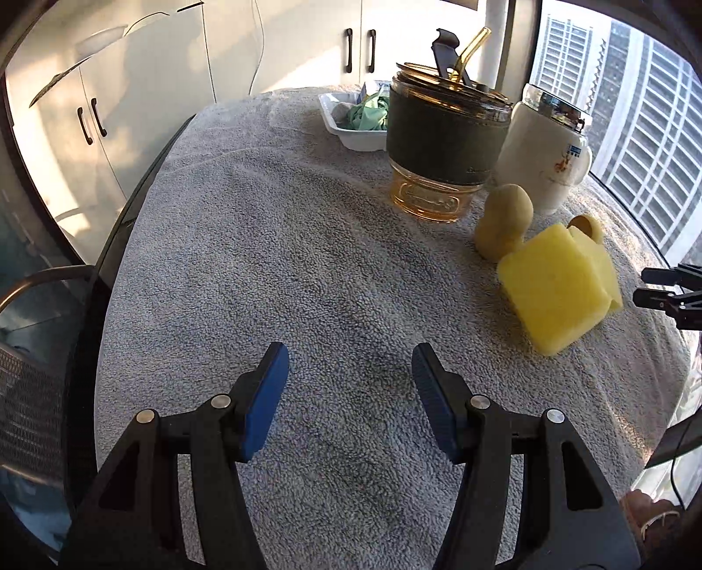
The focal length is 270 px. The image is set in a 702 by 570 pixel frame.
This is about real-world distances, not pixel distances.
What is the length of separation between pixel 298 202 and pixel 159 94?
638 millimetres

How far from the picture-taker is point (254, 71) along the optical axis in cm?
48.8

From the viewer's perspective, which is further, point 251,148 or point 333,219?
point 251,148

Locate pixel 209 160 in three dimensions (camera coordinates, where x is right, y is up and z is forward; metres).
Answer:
(-0.159, 0.137, 0.260)

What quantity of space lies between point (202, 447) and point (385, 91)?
0.39m

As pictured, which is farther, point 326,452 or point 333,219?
point 333,219

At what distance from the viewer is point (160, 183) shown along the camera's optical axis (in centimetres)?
24.5

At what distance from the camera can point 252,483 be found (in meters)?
0.09

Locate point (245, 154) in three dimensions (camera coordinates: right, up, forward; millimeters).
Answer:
(-115, 141, 265)

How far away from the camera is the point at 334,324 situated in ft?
0.47

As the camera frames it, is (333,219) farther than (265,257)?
Yes

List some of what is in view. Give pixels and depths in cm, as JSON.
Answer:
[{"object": "white lidded mug", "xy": [544, 149], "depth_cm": 17.2}, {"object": "grey towel", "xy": [285, 263], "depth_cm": 17.1}, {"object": "white tray", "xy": [351, 132], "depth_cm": 23.1}, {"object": "tan gourd-shaped sponge", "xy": [505, 219], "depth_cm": 14.6}]

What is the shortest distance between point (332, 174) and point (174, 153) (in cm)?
25.6

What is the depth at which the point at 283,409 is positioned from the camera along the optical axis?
4.55 inches

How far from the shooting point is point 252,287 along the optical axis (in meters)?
0.16

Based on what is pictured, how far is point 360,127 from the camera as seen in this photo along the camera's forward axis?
10.63 inches

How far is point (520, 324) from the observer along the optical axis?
14.4cm

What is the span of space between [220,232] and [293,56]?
58.8cm
